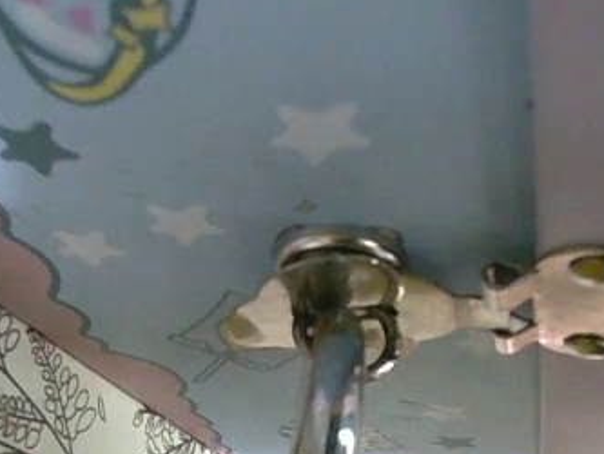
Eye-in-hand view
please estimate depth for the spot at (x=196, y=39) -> 40 millimetres
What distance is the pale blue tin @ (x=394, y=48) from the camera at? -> 39 millimetres
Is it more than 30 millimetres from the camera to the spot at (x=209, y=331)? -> yes
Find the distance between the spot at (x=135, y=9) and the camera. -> 39 millimetres
